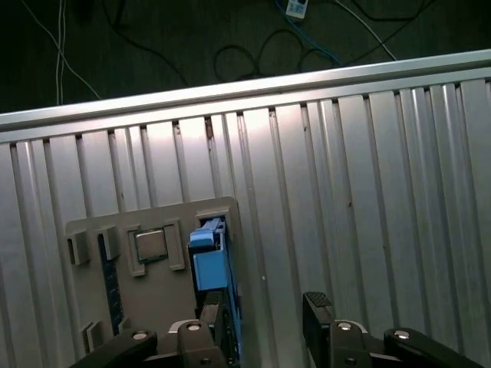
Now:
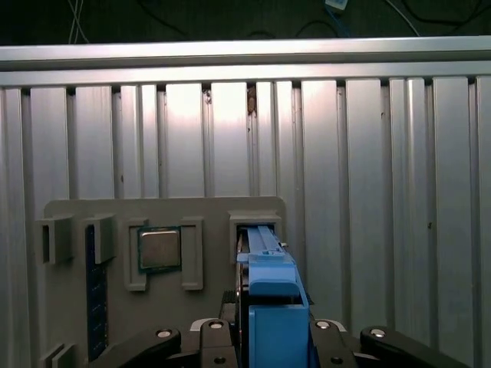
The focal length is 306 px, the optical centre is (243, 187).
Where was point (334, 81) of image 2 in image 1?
[266, 109]
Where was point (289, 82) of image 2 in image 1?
[234, 113]
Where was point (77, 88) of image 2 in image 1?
[83, 134]
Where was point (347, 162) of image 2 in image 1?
[282, 165]
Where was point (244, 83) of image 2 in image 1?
[202, 118]
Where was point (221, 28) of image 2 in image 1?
[194, 46]
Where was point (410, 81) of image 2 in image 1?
[322, 102]
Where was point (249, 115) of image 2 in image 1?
[209, 139]
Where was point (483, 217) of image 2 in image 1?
[385, 194]
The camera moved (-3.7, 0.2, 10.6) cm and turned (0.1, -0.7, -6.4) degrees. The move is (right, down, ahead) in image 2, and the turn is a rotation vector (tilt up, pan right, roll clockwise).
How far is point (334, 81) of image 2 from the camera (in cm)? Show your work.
Same point in image 1: (266, 109)
Lens distortion: small
With the camera's turn undone = (266, 109) rotated by (-0.1, 0.7, 6.4) degrees = (278, 113)
Parallax in x = 278 − 334 = -56 px
Pixels from centre = 278 − 243 = 35 px
Depth = (focal length × move right − pixels from centre × move ahead) / parallax = (306 × (-3.7) − 35 × 10.6) / (-56) = (-1132.2 − 371) / (-56) = -1503.2 / (-56) = 26.8 cm
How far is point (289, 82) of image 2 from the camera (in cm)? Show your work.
Same point in image 1: (234, 113)
Lens distortion: small
With the camera's turn undone = (234, 113) rotated by (-0.1, 0.7, 6.4) degrees = (246, 113)
Parallax in x = 246 − 289 = -43 px
Pixels from centre = 246 − 243 = 3 px
Depth = (focal length × move right − pixels from centre × move ahead) / parallax = (306 × (-3.7) − 3 × 10.6) / (-43) = (-1132.2 − 31.8) / (-43) = -1164 / (-43) = 27.1 cm
